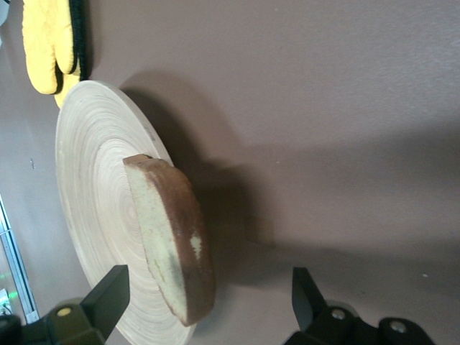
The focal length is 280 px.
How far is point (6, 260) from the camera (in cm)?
121.7
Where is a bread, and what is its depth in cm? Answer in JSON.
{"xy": [169, 217], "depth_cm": 16.8}
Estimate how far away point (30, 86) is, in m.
0.548
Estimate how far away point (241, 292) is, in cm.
24.3
